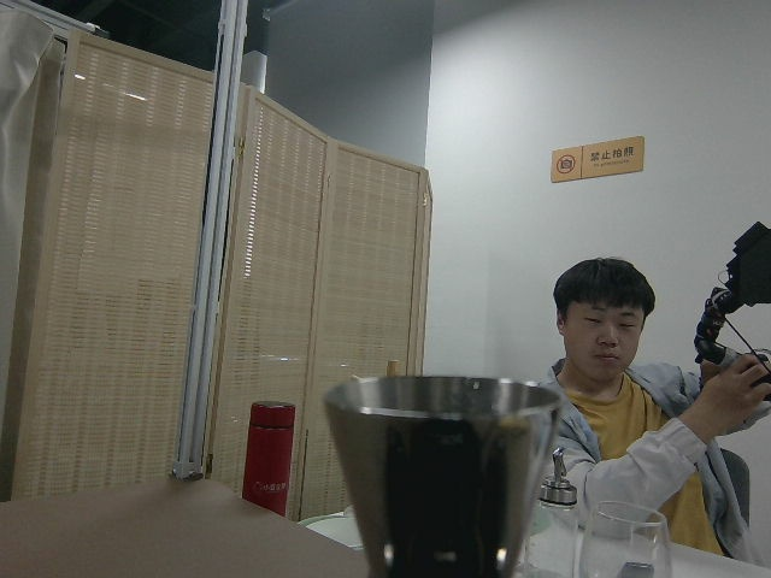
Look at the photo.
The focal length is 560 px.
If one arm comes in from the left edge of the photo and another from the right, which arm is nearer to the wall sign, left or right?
Right.

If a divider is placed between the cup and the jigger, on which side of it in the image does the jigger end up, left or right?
Left.

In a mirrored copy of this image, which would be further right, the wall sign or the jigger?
The jigger.

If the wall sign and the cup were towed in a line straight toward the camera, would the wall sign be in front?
No.

